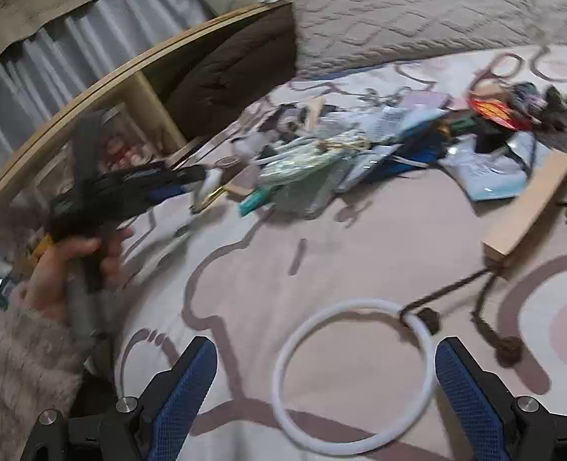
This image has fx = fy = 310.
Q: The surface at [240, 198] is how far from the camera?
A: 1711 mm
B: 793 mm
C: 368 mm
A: C
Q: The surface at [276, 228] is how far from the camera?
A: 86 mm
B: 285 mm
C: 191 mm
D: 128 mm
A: B
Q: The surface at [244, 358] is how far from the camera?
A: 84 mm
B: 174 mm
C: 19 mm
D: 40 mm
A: B
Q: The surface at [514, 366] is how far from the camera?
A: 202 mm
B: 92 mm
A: B
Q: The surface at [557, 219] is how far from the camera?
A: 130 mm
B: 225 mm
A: A
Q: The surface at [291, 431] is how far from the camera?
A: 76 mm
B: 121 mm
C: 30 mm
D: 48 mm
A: B
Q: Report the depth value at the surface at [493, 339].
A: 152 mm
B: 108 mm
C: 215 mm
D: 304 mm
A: B
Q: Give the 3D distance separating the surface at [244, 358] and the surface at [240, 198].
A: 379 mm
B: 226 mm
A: B
